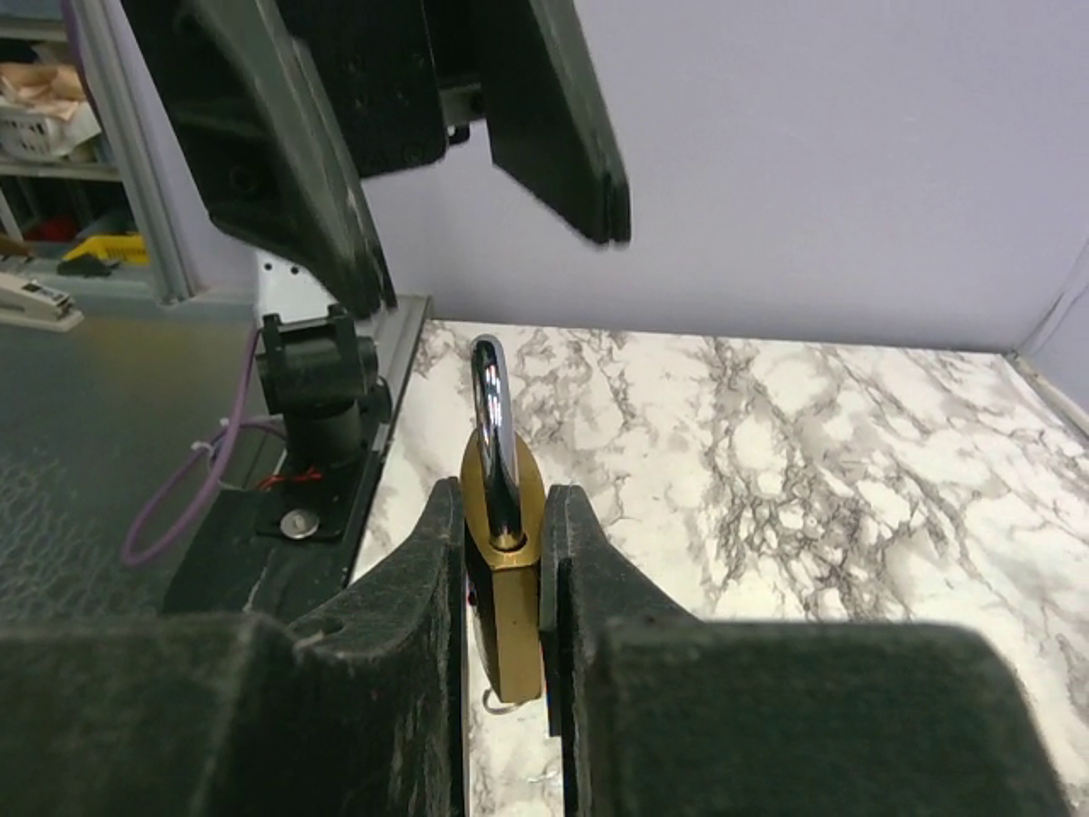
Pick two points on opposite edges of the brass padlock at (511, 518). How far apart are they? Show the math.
Real span ~ 1.3 cm
Edge pixels: (467, 521), (542, 516)
Span in pixels = sqrt((542 - 467)**2 + (521 - 516)**2) = 75 px
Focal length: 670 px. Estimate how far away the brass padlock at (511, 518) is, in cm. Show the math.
Depth = focal length * real span / span in pixels = 670 * 1.3 / 75 = 11.6 cm
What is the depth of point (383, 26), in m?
0.153
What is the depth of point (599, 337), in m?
0.788
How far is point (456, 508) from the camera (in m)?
0.123
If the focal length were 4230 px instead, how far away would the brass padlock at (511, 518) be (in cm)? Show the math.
Depth = focal length * real span / span in pixels = 4230 * 1.3 / 75 = 73.3 cm
